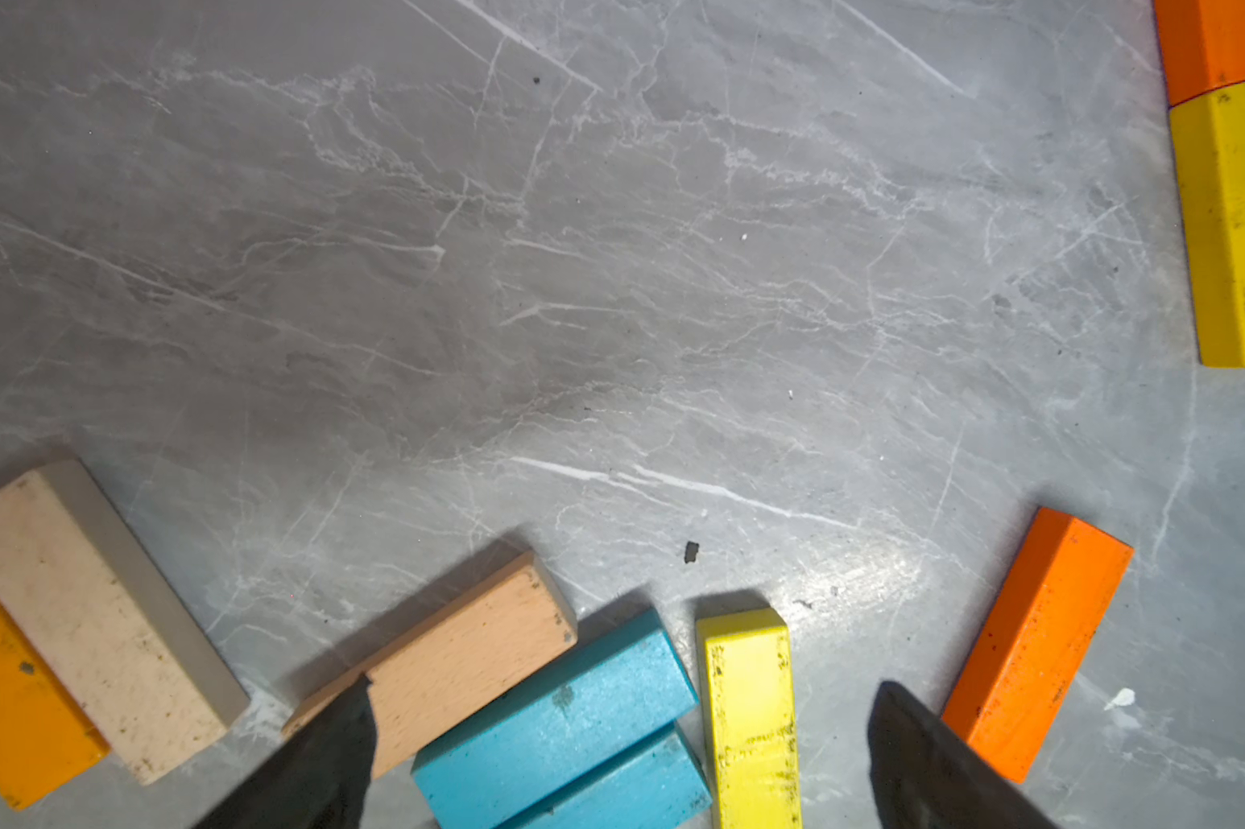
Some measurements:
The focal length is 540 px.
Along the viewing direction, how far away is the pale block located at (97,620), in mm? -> 154
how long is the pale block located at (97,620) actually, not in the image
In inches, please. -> 3.5
